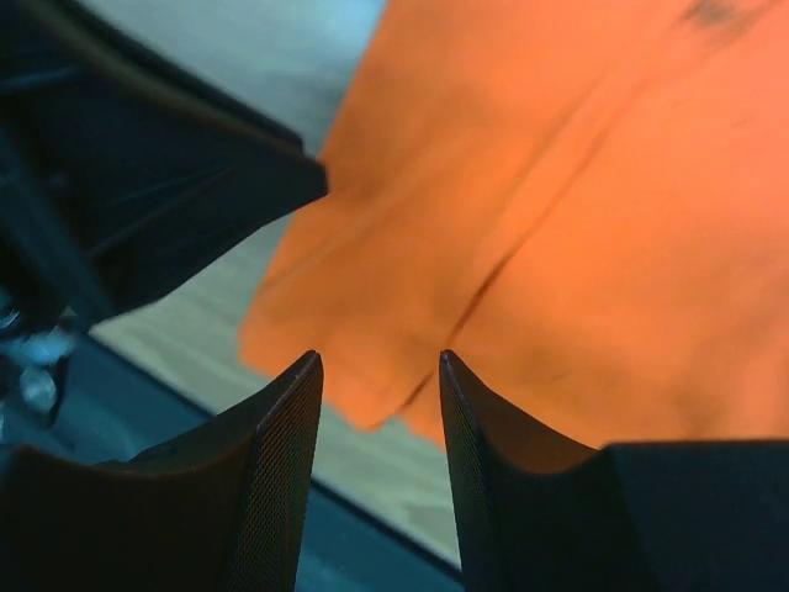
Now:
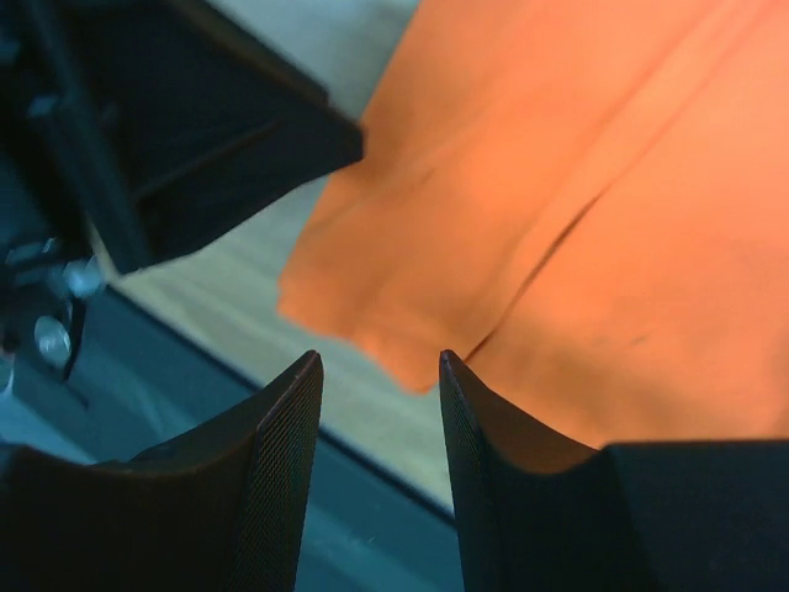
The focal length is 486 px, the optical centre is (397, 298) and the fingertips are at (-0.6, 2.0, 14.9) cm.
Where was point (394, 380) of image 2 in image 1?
[349, 418]
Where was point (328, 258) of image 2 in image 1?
[284, 306]
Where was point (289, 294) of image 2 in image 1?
[249, 340]
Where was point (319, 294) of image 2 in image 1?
[276, 340]
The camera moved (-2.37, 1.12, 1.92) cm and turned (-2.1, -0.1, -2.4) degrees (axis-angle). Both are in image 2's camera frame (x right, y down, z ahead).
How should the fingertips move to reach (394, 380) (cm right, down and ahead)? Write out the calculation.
Match in image 1: (349, 418)
Lens distortion: small
Corrected for the turn = (349, 418) rotated by (2.1, 0.1, 2.4) degrees = (346, 397)
Shift in x = 346 − 394 = -48 px
Pixels from centre = 346 − 397 = -51 px
Depth = (focal length × move right − pixels from centre × move ahead) ÷ shift = (486 × (-2.37) − (-51) × 1.92) ÷ (-48) = (-1151.82 − (-97.92)) ÷ (-48) = -1053.9 ÷ (-48) = 22.0 cm
Right of the camera = (x − centre x) × depth ÷ focal length = (394 − 397) × 22.0 ÷ 486 = -0.1 cm
Down from the camera = (y − centre y) × depth ÷ focal length = (380 − 298) × 22.0 ÷ 486 = 3.7 cm
Offset = (right, down, depth) − fingertips = (-0.1, 3.7, 22.0) − (-0.6, 2.0, 14.9) = (0.5, 1.7, 7.1) cm
If I closed now, would that point be between the fingertips? no
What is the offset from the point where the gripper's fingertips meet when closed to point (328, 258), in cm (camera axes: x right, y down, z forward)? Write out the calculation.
Match in image 1: (284, 306)
Lens distortion: small
Corrected for the turn = (284, 306) rotated by (2.1, 0.1, 2.4) degrees = (285, 283)
Shift in x = 285 − 328 = -43 px
Pixels from centre = 285 − 397 = -112 px
Depth = (focal length × move right − pixels from centre × move ahead) ÷ shift = (486 × (-2.37) − (-112) × 1.92) ÷ (-43) = (-1151.82 − (-215.04)) ÷ (-43) = -936.78 ÷ (-43) = 21.8 cm
Right of the camera = (x − centre x) × depth ÷ focal length = (328 − 397) × 21.8 ÷ 486 = -3.1 cm
Down from the camera = (y − centre y) × depth ÷ focal length = (258 − 298) × 21.8 ÷ 486 = -1.8 cm
Offset = (right, down, depth) − fingertips = (-3.1, -1.8, 21.8) − (-0.6, 2.0, 14.9) = (-2.5, -3.8, 6.9) cm
If I closed now, would that point be between the fingertips? no
